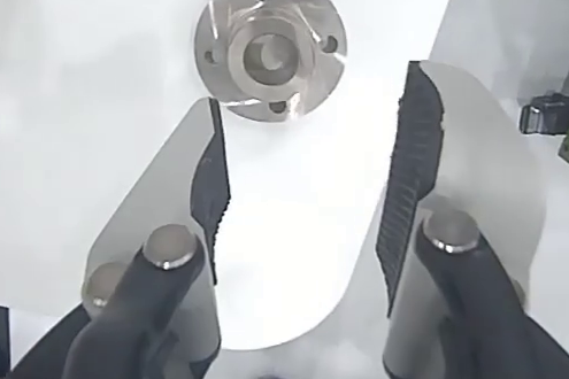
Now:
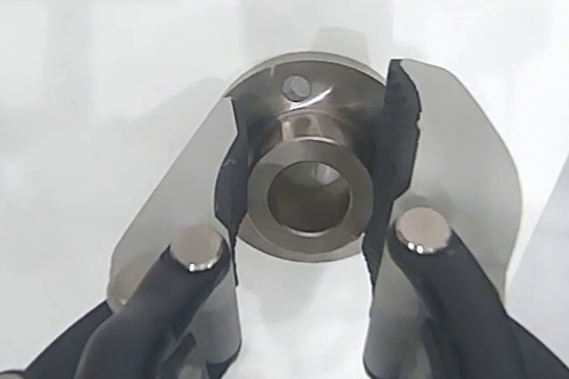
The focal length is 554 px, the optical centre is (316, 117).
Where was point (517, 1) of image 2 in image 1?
out of view
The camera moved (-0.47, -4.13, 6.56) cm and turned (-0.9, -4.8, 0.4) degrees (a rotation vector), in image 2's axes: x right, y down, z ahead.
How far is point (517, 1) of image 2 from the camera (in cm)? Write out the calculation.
In image 1: out of view, so can't triangulate
Depth by eye ≈ 12.9 cm
